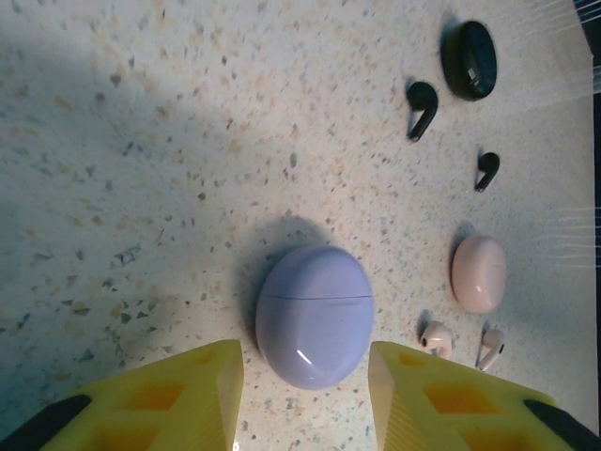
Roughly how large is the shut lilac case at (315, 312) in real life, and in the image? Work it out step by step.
True size ~ 4.7 cm
Endpoints: (315, 246), (315, 389)
Size in pixels = 389 - 246 = 143 px
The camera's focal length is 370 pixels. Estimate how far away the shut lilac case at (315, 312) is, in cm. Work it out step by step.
Distance from the camera = focal length * true size / size in pixels = 370 * 4.7 / 143 = 12.2 cm
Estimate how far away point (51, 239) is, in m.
0.084
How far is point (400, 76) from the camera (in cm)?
19.4
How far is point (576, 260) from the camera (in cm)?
50.6
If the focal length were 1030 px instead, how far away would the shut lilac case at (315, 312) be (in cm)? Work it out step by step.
Distance from the camera = focal length * true size / size in pixels = 1030 * 4.7 / 143 = 33.9 cm
